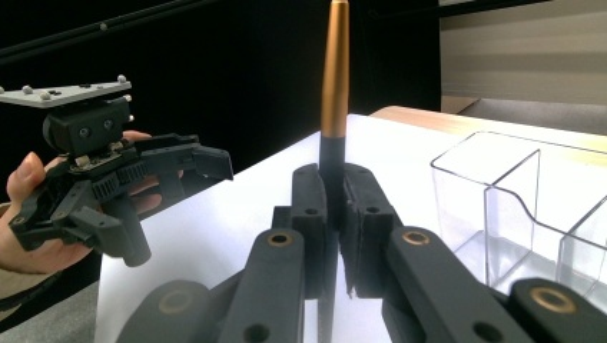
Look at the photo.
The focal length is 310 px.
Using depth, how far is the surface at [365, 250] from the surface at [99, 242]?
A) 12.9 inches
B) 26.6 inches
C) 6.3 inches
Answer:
C)
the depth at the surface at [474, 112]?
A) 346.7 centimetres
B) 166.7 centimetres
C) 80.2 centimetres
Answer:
B)
